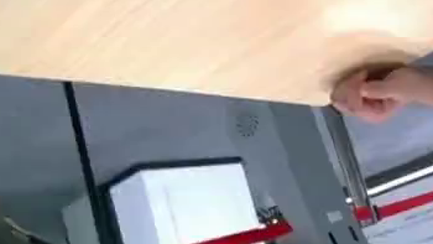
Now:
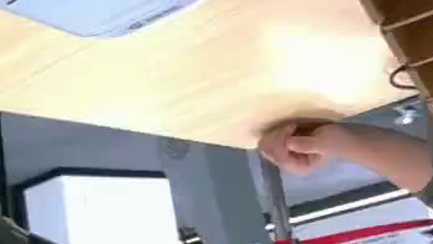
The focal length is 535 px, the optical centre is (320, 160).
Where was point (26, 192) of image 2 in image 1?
[112, 191]
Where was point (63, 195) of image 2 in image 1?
[145, 190]
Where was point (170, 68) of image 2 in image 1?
[236, 15]
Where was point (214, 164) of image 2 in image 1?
[286, 134]
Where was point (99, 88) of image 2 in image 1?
[169, 46]
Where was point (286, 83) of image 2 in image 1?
[354, 22]
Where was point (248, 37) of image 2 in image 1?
out of view
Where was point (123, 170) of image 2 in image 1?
[198, 158]
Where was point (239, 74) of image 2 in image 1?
[306, 15]
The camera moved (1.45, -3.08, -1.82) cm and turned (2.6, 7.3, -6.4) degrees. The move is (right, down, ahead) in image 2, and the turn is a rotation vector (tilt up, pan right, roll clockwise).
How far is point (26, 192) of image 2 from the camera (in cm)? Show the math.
In image 1: (112, 191)
Lens distortion: small
With the camera's turn undone = (112, 191) rotated by (-2.6, -7.3, 6.4) degrees = (25, 189)
Shift in y = 189 - 192 = -3 px, too small to triangulate
Estimated depth ~ 310.1 cm
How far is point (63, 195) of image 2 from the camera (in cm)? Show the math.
In image 1: (145, 190)
Lens distortion: small
With the camera's turn undone = (145, 190) rotated by (-2.6, -7.3, 6.4) degrees = (61, 192)
Shift in y = 192 - 195 = -3 px, too small to triangulate
Estimated depth ~ 297.4 cm
